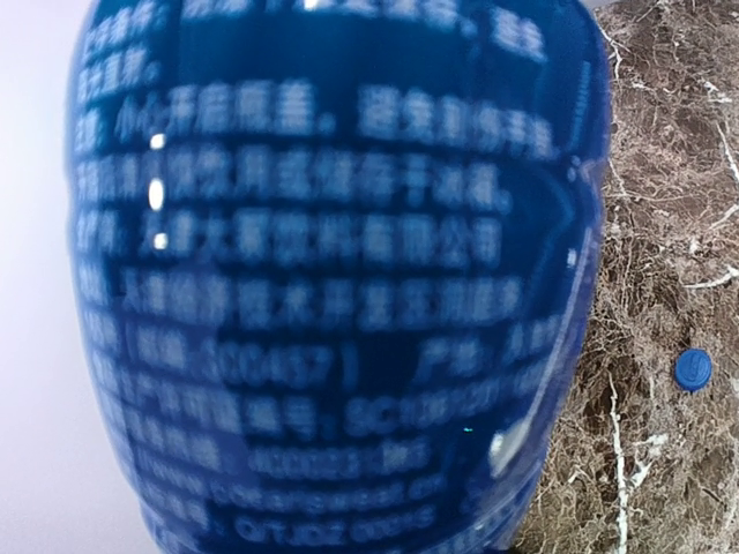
<question>Work out whether the spot at 35,158 or the spot at 679,210 is the more distant one.</question>
<answer>the spot at 35,158</answer>
<question>What's the camera depth reading for the spot at 52,463? [centimeters]</question>
<answer>about 37.5 cm</answer>
<question>Tell me the distance from the viewpoint to the spot at 665,342. [centimeters]</question>
<answer>about 24.4 cm</answer>
<question>Checking: how far is the spot at 647,261 from my camera right now? [centimeters]</question>
<answer>about 28.2 cm</answer>
<question>Give me the depth of the spot at 591,342. [centimeters]</question>
<answer>about 29.3 cm</answer>
<question>Give the depth of the spot at 42,75 relative to the camera. [centimeters]</question>
<answer>about 38.6 cm</answer>
<question>Measure how far the spot at 679,210 and the spot at 35,158 are from each other. [centimeters]</question>
<answer>about 73.8 cm</answer>
